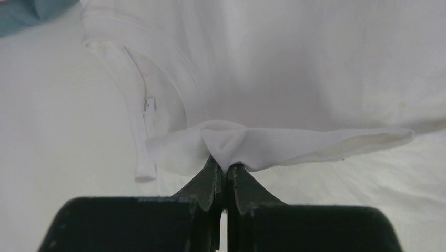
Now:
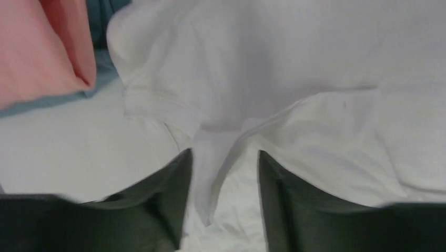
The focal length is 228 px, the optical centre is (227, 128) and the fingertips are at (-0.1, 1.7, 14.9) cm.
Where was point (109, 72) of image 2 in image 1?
out of view
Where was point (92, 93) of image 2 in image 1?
[47, 14]
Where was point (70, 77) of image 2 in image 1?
out of view
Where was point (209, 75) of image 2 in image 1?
out of view
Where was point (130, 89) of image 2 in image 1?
[89, 9]
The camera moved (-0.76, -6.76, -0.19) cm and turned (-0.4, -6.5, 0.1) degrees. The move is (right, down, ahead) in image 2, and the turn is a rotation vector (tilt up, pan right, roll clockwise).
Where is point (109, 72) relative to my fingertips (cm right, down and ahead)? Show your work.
Same point in image 1: out of view, so can't triangulate
Depth by eye ~ 18.1 cm
Right of the camera = (x - centre x) * depth / focal length = (109 - 227) * 18.1 / 228 = -9.4 cm
Down from the camera = (y - centre y) * depth / focal length = (72 - 128) * 18.1 / 228 = -4.4 cm
From the fingertips = (right, down, depth) - fingertips = (-9.4, -4.4, 18.1) - (-0.1, 1.7, 14.9) = (-9.3, -6.1, 3.2) cm
Between the fingers? no
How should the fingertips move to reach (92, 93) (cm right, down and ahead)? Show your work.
Same point in image 1: (47, 14)
Lens distortion: small
Corrected for the turn = (47, 14) rotated by (0.4, 6.5, -0.1) degrees = (85, 21)
Shift in y = 21 - 93 = -72 px
Pixels from centre = 21 - 128 = -107 px
Depth = (focal length * move down - pixels from centre * move ahead) / shift = (228 * (-6.76) - (-107) * (-0.19)) / (-72) = (-1541.28 - 20.33) / (-72) = -1561.61 / (-72) = 21.7 cm
Right of the camera ~ -13.0 cm
Down from the camera ~ -3.4 cm
From the fingertips = (right, down, depth) - fingertips = (-13.0, -3.4, 21.7) - (-0.1, 1.7, 14.9) = (-12.9, -5.1, 6.8) cm
Between the fingers? no
